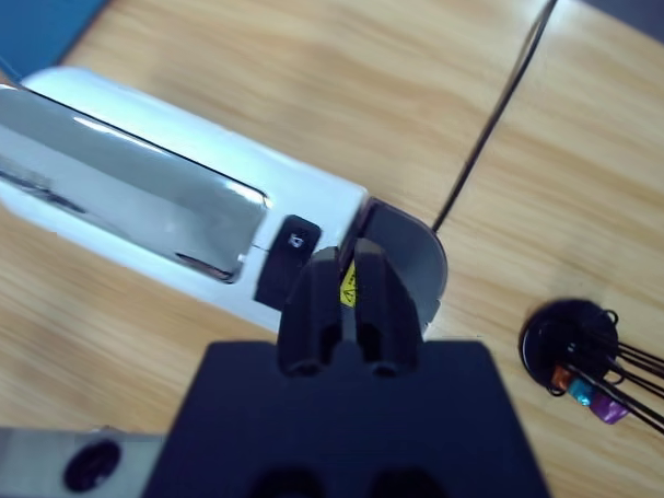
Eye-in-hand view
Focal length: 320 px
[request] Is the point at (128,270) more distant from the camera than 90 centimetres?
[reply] nope
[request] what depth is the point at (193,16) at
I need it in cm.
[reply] About 39.2 centimetres from the camera.
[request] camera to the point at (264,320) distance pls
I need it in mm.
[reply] The point at (264,320) sits about 173 millimetres away.
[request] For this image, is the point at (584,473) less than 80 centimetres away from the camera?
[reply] yep
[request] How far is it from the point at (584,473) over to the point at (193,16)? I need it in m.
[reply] Roughly 0.724 metres in a straight line.
